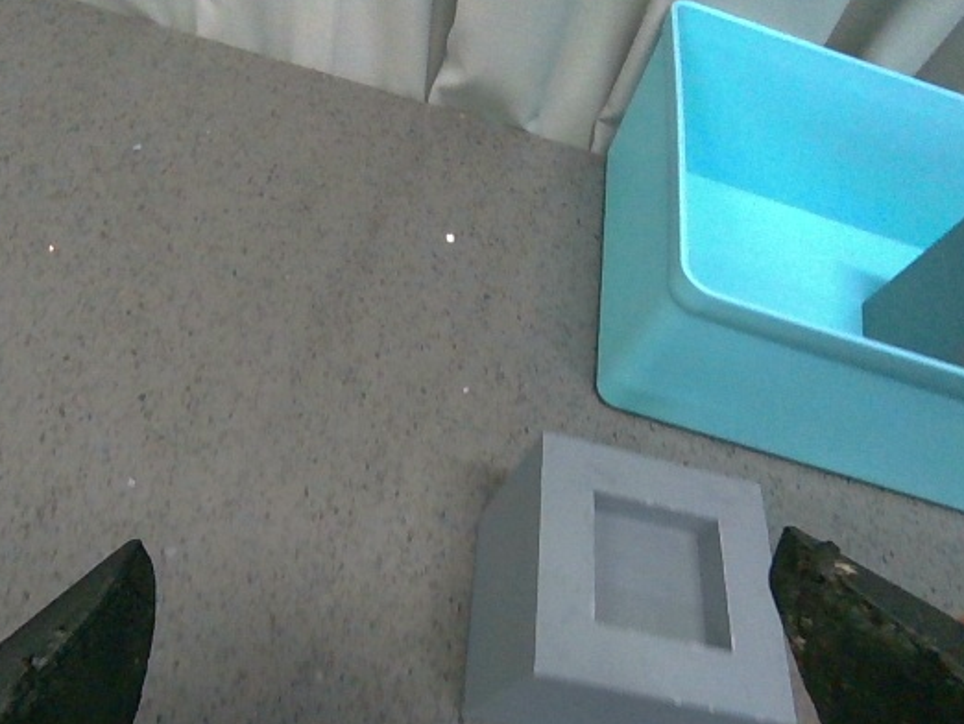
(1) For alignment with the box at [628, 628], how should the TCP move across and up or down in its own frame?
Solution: right: 3.0 inches; down: 4.8 inches
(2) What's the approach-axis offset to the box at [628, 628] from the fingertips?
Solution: about 4.2 inches
